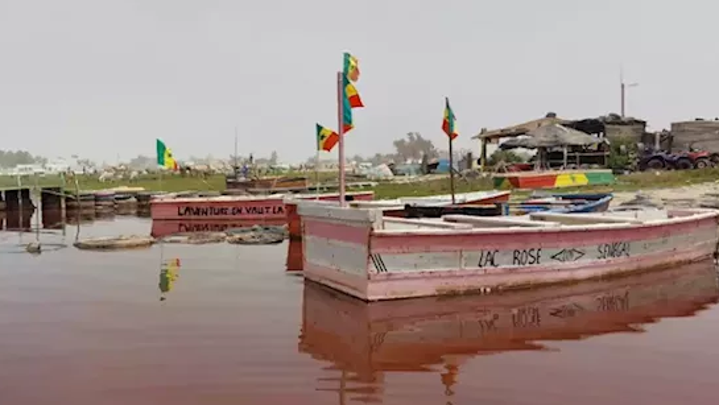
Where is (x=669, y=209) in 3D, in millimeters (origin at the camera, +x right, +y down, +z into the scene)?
(6557, 139, 14522)

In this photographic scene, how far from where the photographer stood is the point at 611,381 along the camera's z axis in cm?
617

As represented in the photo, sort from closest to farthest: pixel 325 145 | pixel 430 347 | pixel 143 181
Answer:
pixel 430 347 < pixel 325 145 < pixel 143 181

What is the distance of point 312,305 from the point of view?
947 cm

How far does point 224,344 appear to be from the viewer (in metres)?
7.31

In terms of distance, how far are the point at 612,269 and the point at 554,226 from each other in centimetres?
167

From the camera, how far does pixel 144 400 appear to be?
18.5 feet

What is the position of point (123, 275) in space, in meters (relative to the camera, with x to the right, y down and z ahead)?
(-4.30, 1.32, 12.30)

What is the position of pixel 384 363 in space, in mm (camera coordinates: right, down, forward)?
(251, 1614, 6841)

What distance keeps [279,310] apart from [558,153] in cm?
2931

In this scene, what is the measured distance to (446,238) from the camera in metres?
9.20

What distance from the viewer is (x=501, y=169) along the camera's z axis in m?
34.9

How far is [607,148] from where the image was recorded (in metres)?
34.8

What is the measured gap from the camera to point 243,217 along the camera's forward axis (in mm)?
24473

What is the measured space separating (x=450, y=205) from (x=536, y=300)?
5.04 meters

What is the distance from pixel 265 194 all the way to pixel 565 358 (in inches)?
899

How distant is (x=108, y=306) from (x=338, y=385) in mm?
4714

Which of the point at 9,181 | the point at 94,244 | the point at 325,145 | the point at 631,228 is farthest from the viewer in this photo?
the point at 9,181

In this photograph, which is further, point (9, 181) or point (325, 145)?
point (9, 181)

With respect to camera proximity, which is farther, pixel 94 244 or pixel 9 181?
pixel 9 181

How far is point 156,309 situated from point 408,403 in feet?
15.7

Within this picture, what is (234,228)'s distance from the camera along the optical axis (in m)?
21.2

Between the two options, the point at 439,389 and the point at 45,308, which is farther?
the point at 45,308
